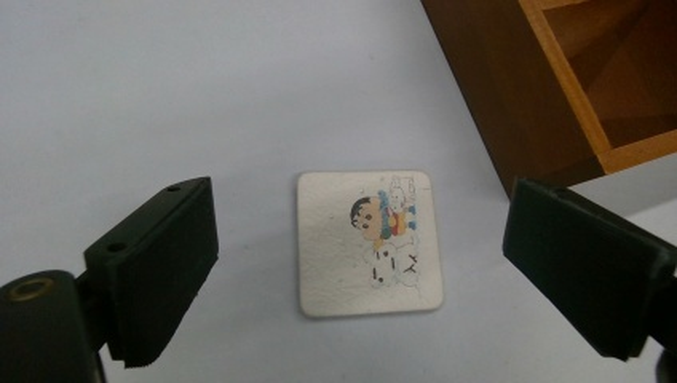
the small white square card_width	57 millimetres
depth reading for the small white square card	142 millimetres
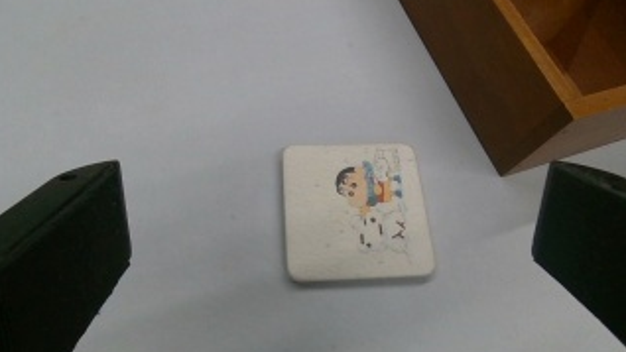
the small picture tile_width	58 millimetres
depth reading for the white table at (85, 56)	198 millimetres
